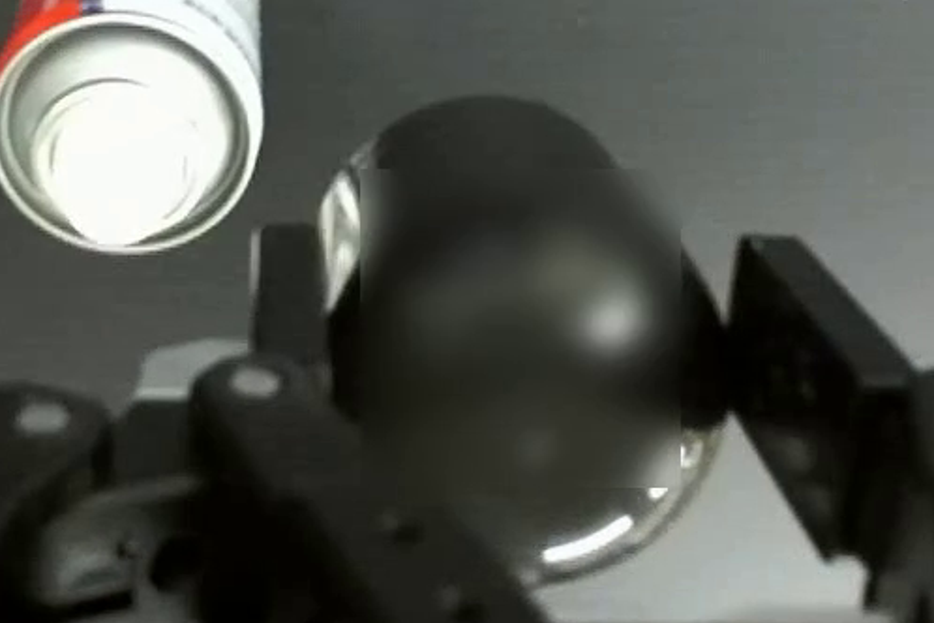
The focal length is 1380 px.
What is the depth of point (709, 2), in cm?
40.8
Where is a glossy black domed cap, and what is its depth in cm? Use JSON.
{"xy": [524, 288], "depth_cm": 16.0}
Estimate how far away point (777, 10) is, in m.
0.410
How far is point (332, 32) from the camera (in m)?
0.408
